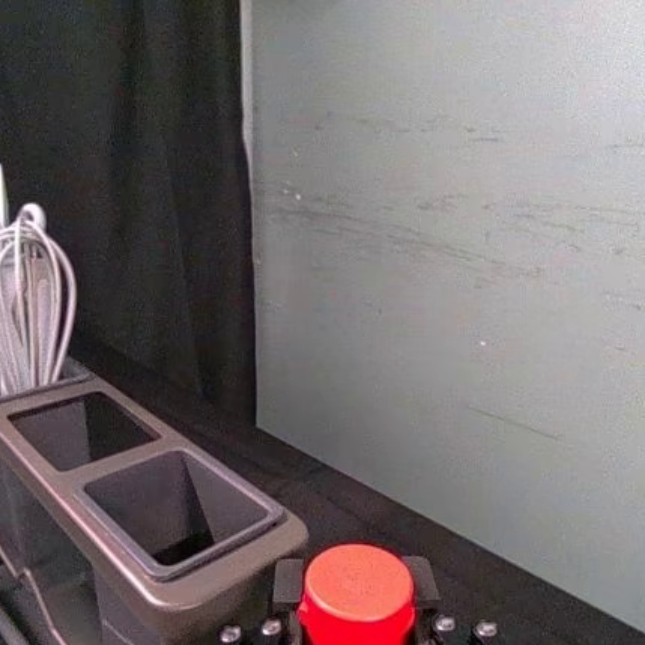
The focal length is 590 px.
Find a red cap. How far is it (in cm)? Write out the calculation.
Position in the image: (358, 612)
Edges: (299, 614), (414, 614)
Apparent size = 414 - 299 = 115 px
Real size ~ 2.7 cm
Depth = focal length * real size / apparent size = 590 * 2.7 / 115 = 13.9 cm
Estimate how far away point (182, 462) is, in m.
0.244
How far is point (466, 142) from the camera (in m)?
0.674
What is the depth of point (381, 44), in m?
0.714
